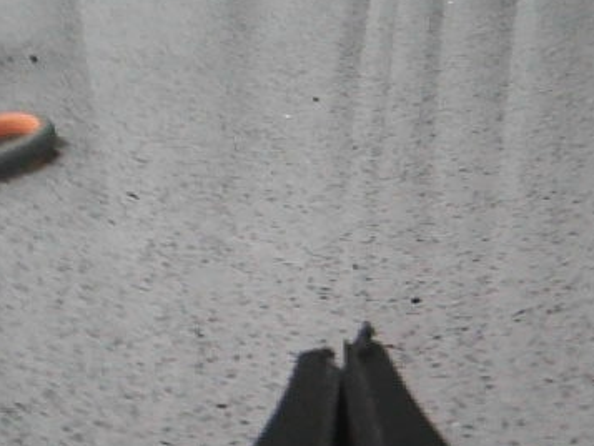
[request] Estimate how far point (233, 84) lies from point (272, 212) in the physical scene. Tell me briefly.
[reply] Estimated: 14.2 cm.
[request] Estimate how far point (255, 130) lies from point (168, 272) in the physical scene. Tell me briefly.
[reply] Estimated: 11.8 cm.
[request] Estimate how far point (37, 200) lies from point (57, 315) in the physical scene. Tell me briefly.
[reply] Estimated: 8.0 cm.
[request] Tell me which of point (255, 130) and point (37, 200) is more distant from the lens. Tell me briefly.
[reply] Probably point (255, 130).
[request] Distance of point (24, 79) from the lens? Answer in a sentence.
[reply] Its depth is about 44.2 cm.
